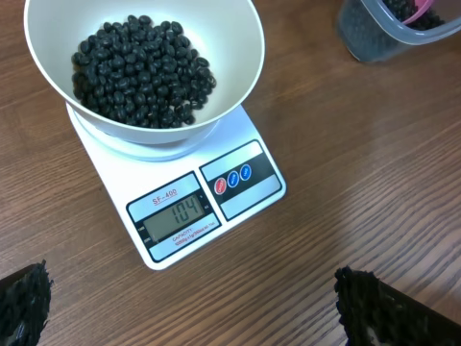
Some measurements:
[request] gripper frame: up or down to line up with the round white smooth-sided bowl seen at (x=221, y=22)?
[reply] Up
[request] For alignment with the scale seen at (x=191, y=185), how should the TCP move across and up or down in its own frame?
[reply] 9 mm to the left, 58 mm down
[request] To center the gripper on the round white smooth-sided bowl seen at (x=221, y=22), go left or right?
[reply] Right
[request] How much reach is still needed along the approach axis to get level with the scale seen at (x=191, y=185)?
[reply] 172 mm
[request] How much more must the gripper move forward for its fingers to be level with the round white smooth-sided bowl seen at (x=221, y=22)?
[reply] 238 mm
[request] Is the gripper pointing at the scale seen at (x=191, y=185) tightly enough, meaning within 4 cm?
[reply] No
